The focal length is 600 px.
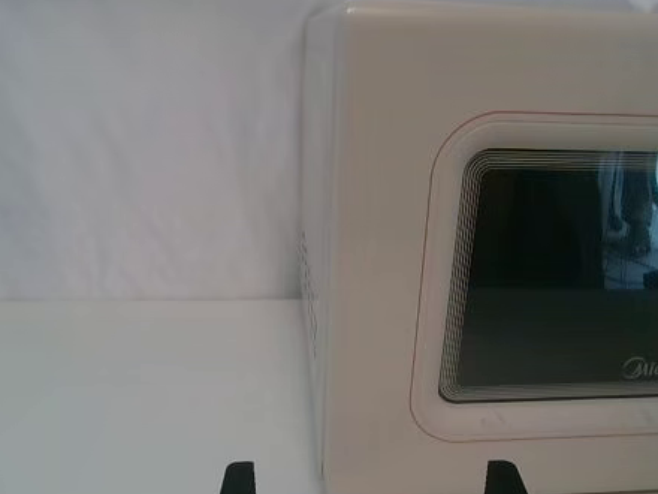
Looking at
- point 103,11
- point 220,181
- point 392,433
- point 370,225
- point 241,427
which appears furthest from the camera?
point 220,181

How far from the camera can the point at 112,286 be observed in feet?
1.859

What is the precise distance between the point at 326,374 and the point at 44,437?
0.697 ft

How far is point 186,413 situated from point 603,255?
27.8cm

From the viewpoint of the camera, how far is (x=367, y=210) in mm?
241

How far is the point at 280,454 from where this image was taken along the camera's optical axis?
0.358 m

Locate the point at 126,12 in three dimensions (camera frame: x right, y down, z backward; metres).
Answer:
(-0.161, -0.186, -0.483)

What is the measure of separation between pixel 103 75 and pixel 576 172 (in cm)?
39.8

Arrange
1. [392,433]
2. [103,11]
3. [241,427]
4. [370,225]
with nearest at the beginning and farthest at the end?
[370,225] < [392,433] < [241,427] < [103,11]

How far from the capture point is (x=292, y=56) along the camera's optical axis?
0.506 m

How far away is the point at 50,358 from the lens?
1.515 feet

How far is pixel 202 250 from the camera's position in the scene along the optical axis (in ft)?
1.845

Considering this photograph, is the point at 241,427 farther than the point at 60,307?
No

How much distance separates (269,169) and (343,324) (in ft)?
1.004

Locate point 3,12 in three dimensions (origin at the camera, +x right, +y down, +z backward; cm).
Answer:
(-25.5, -18.3, -47.5)

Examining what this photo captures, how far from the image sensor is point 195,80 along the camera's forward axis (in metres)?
0.506

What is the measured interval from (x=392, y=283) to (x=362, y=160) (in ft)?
0.180

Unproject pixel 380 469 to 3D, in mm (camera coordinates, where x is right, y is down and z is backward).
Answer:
(26, 111, -291)

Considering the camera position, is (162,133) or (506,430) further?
(162,133)

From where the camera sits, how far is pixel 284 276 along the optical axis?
57.9 cm

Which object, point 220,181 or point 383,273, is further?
point 220,181

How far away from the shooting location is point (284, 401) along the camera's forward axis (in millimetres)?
412

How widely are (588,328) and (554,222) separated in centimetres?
6.1
